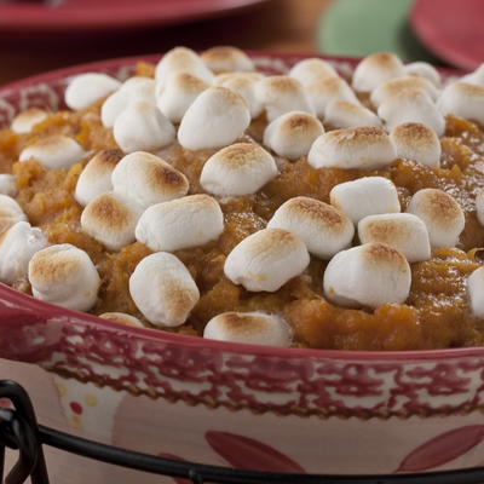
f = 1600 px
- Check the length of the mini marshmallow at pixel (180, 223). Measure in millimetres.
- It comes to about 16 millimetres.
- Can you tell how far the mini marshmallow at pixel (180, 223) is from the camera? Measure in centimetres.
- Somewhere near 28.7 centimetres.
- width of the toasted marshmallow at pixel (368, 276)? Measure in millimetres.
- 11 millimetres wide.
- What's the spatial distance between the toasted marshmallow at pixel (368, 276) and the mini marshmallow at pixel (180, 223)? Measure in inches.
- approx 1.4 inches
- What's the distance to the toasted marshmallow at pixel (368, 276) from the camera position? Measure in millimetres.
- 273 millimetres, roughly.
